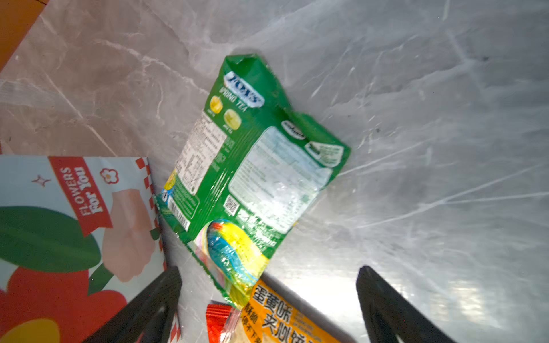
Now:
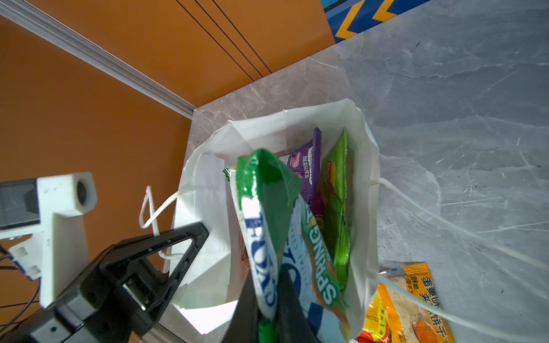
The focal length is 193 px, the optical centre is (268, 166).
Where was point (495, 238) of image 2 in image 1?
[414, 227]
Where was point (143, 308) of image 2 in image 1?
moved
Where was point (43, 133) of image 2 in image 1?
out of view
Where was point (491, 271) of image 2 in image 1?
[411, 288]
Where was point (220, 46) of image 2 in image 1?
out of view
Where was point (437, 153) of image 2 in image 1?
[311, 76]
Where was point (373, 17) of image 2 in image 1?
out of view
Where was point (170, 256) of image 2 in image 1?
out of view
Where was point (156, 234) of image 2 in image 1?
moved
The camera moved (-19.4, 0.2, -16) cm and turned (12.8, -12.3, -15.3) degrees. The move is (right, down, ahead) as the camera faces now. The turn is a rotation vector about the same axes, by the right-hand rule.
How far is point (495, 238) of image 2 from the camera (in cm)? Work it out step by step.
Match in image 1: (414, 227)
Lens distortion: small
With the camera's turn undone = (414, 227) rotated by (-12.8, 12.3, 15.3) degrees = (485, 361)
Shift in y = 361 − 238 = 123 px
Pixels from centre = 361 − 166 = 195 px
Depth = (focal length × move down − pixels from centre × move ahead) ÷ shift = (193 × 0.2 − 195 × (-16)) ÷ 123 = (38.6 − (-3120)) ÷ 123 = 3158.6 ÷ 123 = 25.7 cm
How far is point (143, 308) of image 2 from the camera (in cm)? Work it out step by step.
Match in image 1: it moved, so can't triangulate
Depth ≈ 15.6 cm
